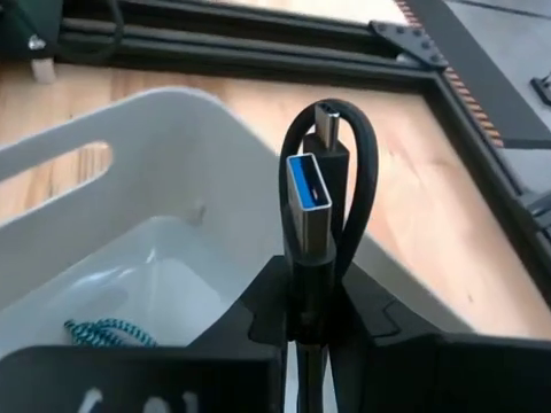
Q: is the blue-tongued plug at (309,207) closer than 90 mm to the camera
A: yes
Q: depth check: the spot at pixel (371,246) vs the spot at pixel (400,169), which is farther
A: the spot at pixel (400,169)
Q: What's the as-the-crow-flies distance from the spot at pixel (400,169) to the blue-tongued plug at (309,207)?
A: 227 mm
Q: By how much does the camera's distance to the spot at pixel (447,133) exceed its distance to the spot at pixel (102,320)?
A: 166 mm
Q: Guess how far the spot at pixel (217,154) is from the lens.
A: 160 mm
